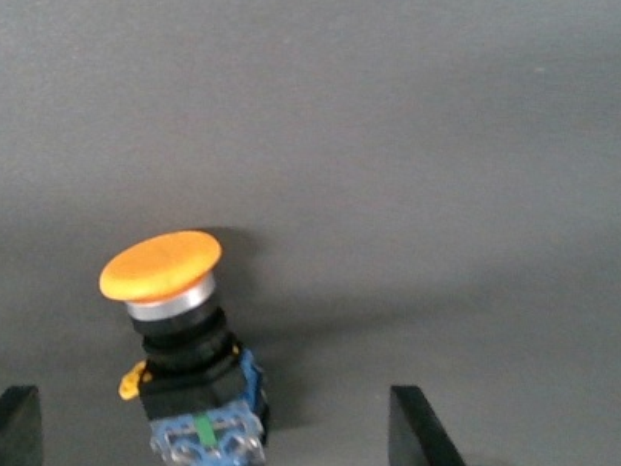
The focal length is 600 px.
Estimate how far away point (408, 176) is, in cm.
19.2
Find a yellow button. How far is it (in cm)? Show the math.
Position in the image: (154, 271)
Edges: (103, 292), (219, 243)
Size in pixels = sqrt((219 - 103)^2 + (292 - 243)^2) = 126 px
True size: about 4.0 cm
Depth = focal length * true size / size in pixels = 600 * 4.0 / 126 = 19.0 cm
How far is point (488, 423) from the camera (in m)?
0.213
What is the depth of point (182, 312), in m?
0.182
